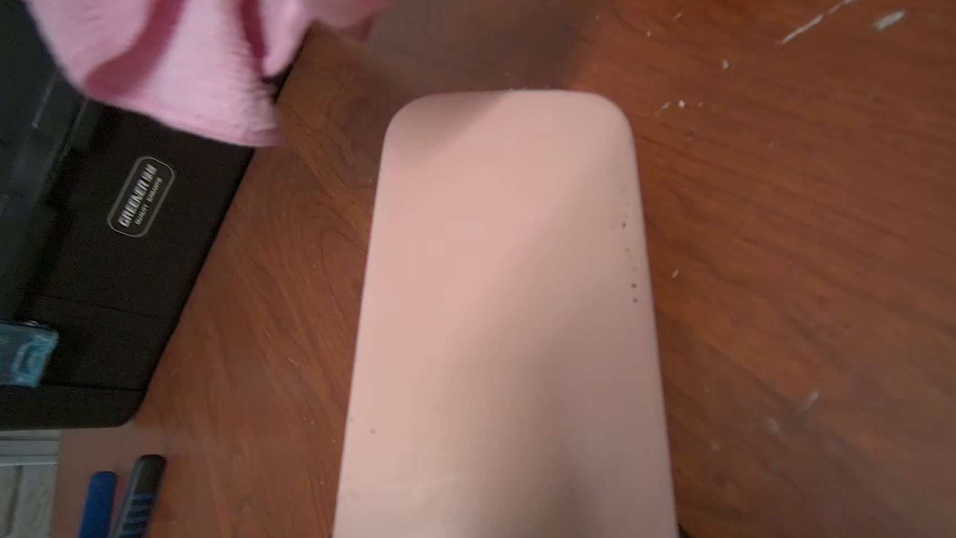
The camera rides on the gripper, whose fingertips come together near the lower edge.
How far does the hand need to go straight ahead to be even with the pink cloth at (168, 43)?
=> roughly 6.9 cm
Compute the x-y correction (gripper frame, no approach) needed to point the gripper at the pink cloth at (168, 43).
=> left 10.1 cm, then up 10.4 cm
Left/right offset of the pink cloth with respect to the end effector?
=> left 10.1 cm
